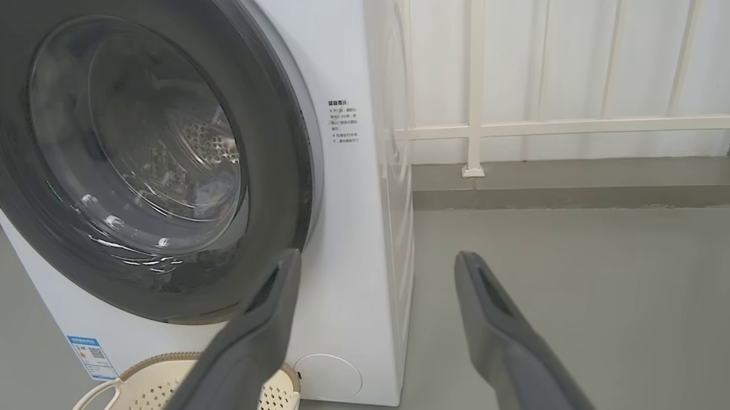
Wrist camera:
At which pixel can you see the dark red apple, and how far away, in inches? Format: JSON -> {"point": null, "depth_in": null}
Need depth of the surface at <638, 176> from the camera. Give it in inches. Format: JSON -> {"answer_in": 44.7}
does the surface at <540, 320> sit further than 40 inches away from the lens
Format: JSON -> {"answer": false}
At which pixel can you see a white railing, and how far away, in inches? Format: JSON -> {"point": [612, 124], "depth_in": 43.9}
